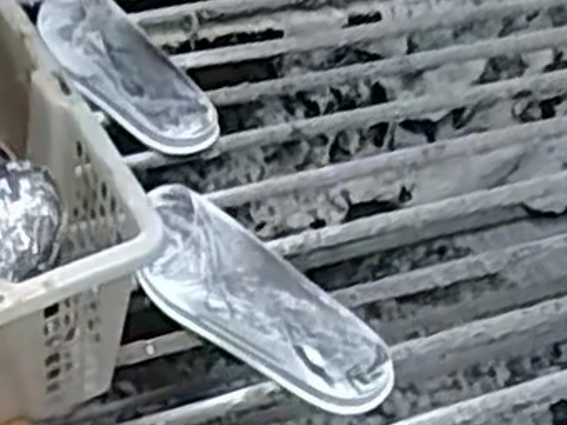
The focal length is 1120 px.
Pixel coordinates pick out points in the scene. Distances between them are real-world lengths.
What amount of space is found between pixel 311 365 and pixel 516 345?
552mm

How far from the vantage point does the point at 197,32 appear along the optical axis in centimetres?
115.5

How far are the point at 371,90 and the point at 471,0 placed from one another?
15.1 cm

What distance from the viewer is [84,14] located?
106.5 centimetres

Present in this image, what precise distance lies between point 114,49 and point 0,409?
17.37 inches

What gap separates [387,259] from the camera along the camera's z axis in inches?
54.11

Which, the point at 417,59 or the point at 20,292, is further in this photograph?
the point at 417,59

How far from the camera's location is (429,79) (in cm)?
127.2

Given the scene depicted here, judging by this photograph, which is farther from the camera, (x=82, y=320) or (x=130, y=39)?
(x=130, y=39)

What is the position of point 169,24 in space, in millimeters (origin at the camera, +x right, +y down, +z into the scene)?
(-118, -195, 1149)

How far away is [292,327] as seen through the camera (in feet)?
2.771

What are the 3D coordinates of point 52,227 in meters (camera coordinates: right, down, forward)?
(-0.141, 0.009, 0.681)

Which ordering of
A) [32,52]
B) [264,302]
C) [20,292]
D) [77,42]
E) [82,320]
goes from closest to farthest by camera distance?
[20,292] < [82,320] < [32,52] < [264,302] < [77,42]

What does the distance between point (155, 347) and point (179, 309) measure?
34mm

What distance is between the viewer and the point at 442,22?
4.089 feet

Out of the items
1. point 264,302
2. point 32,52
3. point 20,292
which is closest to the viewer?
point 20,292

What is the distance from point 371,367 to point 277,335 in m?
0.073

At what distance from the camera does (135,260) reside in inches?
24.75

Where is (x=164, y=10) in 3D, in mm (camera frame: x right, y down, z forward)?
(-124, -210, 1158)

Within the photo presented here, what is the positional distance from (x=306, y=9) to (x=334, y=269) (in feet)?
1.112

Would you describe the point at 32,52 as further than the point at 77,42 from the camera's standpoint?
No

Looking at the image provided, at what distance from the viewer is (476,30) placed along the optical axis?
1.267m

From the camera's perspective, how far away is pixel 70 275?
0.610m
